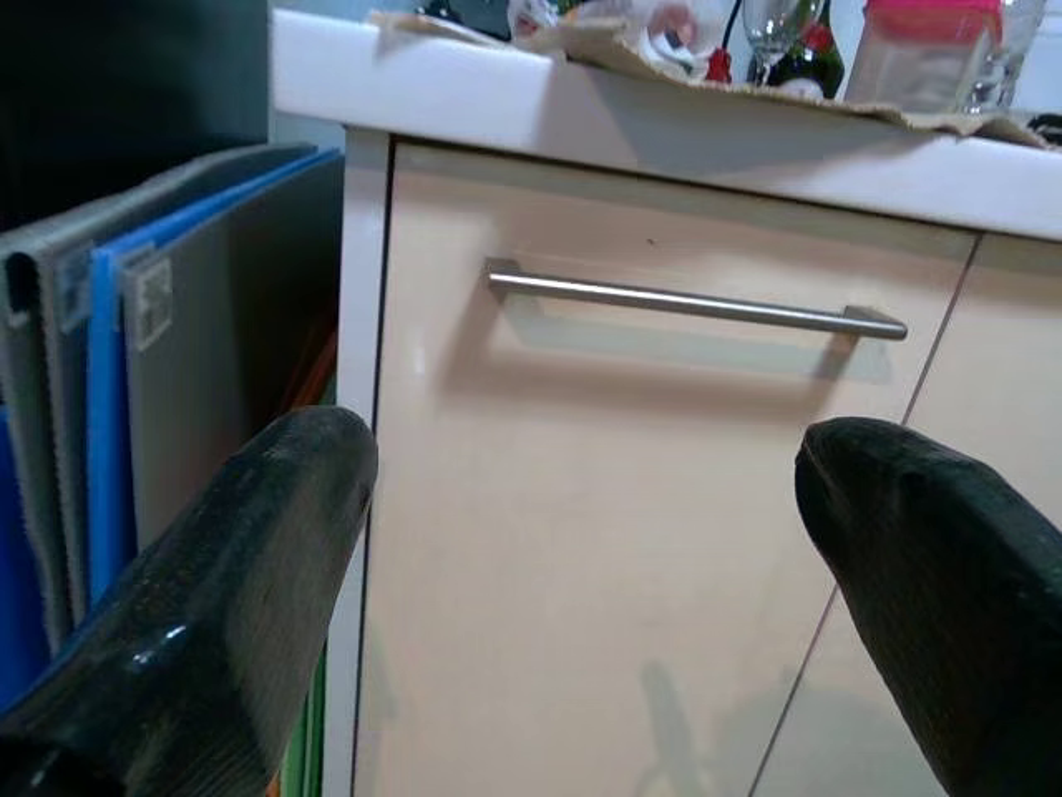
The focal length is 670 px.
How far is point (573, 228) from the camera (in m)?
0.30
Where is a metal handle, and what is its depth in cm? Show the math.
Location: (697, 303)
Opposite edges: (485, 274), (907, 330)
Size in the image = sqrt((907 - 485)^2 + (330 - 274)^2) = 426 px
Physical size ≈ 20.5 cm
Depth = focal length * physical size / size in the image = 670 * 20.5 / 426 = 32.2 cm
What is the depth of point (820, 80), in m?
0.70
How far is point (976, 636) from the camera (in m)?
0.07
